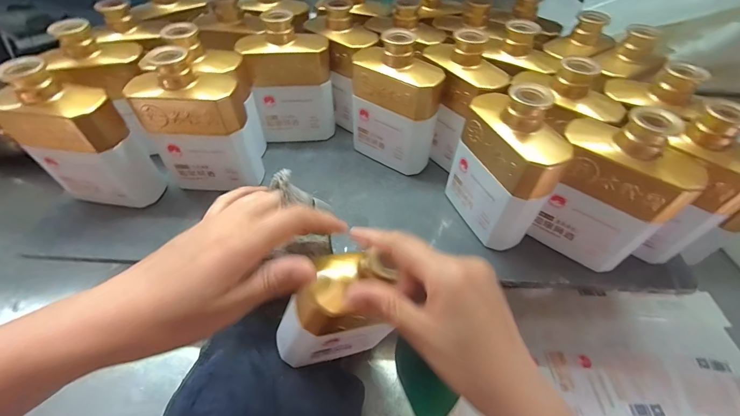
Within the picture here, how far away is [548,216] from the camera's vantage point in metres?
0.363

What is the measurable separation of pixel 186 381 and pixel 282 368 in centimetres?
8.9

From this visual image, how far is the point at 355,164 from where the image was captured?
0.478m

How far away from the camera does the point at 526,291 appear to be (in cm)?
47.8

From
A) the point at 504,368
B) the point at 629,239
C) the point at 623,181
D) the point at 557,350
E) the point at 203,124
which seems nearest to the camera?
the point at 504,368

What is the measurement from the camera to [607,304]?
0.470 m

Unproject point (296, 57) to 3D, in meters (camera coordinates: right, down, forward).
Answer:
(-0.092, -0.189, 0.415)

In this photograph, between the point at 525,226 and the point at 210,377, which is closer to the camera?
the point at 210,377

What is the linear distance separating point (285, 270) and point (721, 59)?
2.466ft

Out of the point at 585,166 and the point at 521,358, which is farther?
the point at 585,166

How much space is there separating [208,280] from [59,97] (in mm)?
302

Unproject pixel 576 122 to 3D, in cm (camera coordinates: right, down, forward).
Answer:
(19.7, -8.2, 31.5)

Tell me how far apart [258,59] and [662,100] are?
0.453 metres

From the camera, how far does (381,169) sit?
471mm

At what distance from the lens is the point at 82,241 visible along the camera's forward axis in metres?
0.397

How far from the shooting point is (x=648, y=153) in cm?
27.6

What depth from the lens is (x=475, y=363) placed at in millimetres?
185

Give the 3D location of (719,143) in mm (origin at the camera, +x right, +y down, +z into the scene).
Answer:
(299, -55, 283)

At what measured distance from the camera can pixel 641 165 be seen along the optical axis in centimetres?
28.0

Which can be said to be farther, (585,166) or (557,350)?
(557,350)

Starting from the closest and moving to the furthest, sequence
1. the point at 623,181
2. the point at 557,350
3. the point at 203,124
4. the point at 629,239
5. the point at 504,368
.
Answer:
the point at 504,368 < the point at 623,181 < the point at 629,239 < the point at 203,124 < the point at 557,350

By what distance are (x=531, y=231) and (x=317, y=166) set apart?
0.956 ft

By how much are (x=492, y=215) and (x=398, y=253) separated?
0.597 feet
